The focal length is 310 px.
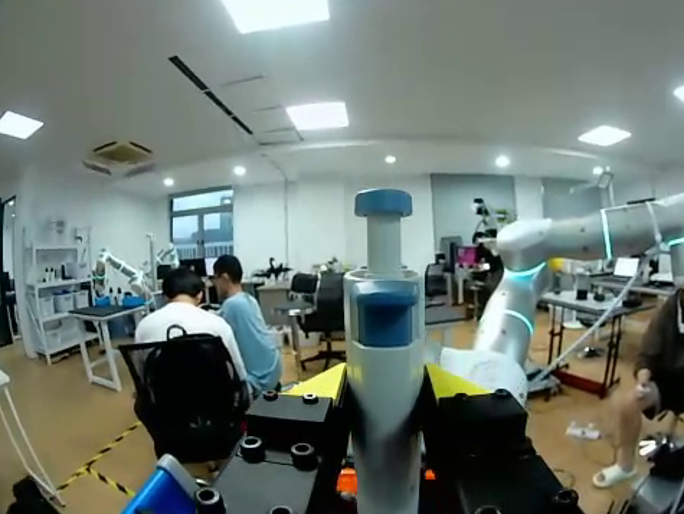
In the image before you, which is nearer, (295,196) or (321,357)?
(321,357)

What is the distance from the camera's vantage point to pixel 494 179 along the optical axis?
514.7 centimetres

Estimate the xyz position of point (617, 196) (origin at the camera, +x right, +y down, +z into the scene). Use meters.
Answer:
(5.866, -1.317, 4.511)

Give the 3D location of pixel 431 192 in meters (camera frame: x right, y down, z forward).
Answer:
(1.583, -1.165, 5.225)

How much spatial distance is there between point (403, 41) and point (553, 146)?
127.17 inches

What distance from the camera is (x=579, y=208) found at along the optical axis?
486.5 cm

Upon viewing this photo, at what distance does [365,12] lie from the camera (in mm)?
1442

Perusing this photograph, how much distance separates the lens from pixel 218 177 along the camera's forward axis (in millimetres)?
4767

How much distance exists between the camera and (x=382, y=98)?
2.67m

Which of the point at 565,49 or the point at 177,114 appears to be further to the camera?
the point at 177,114

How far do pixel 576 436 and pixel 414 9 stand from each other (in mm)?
2856

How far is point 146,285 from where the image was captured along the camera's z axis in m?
2.32

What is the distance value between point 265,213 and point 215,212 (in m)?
1.07

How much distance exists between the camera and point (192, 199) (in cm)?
555.4

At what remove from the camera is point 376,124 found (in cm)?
333.1

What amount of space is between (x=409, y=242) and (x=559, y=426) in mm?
4071

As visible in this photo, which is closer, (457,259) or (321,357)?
(321,357)

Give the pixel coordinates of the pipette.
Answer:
(385, 324)
